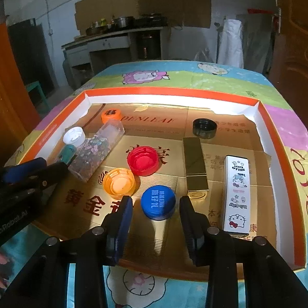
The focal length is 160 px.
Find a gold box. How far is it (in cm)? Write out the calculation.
Pixel: (195, 168)
Endpoints: (185, 168), (205, 166)
Apparent span = √((205 − 185)² + (168 − 166)²) = 20 px
True span ≈ 1.8 cm
Depth = focal length × true span / apparent span = 160 × 1.8 / 20 = 14.4 cm
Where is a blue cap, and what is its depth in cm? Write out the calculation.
Pixel: (158, 205)
Endpoints: (158, 184), (158, 221)
Apparent span = 221 − 184 = 37 px
True span ≈ 3.1 cm
Depth = focal length × true span / apparent span = 160 × 3.1 / 37 = 13.4 cm
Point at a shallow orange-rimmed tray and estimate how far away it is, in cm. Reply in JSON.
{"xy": [277, 140], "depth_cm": 14.6}
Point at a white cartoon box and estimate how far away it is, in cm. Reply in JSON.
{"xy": [236, 191], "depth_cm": 12.6}
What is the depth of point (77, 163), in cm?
15.0
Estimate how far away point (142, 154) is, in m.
0.165
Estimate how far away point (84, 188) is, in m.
0.155
